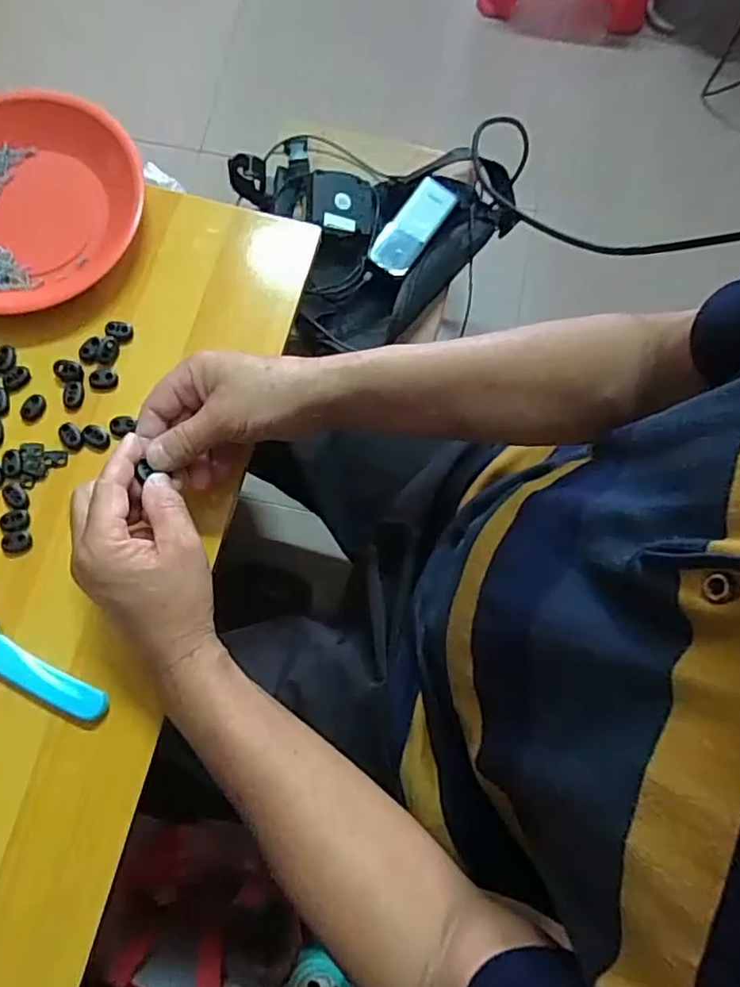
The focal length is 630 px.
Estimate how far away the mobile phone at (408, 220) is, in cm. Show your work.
Edges: (442, 184), (381, 269)
Physical size across the line of sight ~ 12.8 cm
Size in the image = sqrt((442 - 381)**2 + (269 - 184)**2) = 105 px
Distance from the camera = focal length * physical size / size in the image = 630 * 12.8 / 105 = 76.8 cm
